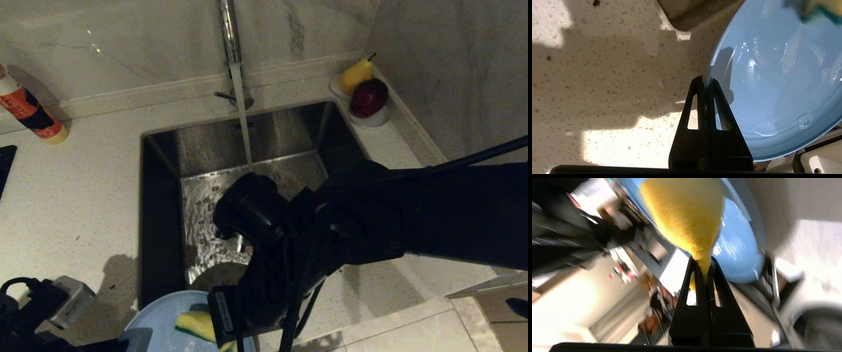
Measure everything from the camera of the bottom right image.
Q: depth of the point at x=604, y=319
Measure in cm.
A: ~371.0 cm.
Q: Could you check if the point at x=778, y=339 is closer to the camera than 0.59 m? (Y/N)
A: Y.
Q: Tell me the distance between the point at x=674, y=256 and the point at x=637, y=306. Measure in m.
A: ~3.713 m.
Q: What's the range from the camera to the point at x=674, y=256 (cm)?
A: ~36.5 cm.
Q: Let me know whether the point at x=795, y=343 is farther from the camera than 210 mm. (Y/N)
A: Y.
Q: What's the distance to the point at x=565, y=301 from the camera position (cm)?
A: ~308.5 cm.
